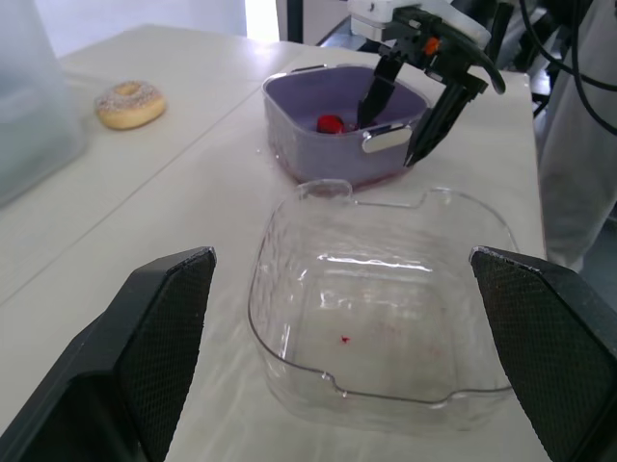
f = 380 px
depth from camera for the point at (561, 449)
Tell me briefly.
=> 6.6 cm, roughly.
What's the distance to the point at (366, 243) from the camera position? Tell me briefly.
=> Maybe 32.9 cm.
Of the point at (250, 439) and the point at (305, 140), which sits deeper in the scene? Tell me briefly.
=> That would be the point at (305, 140).
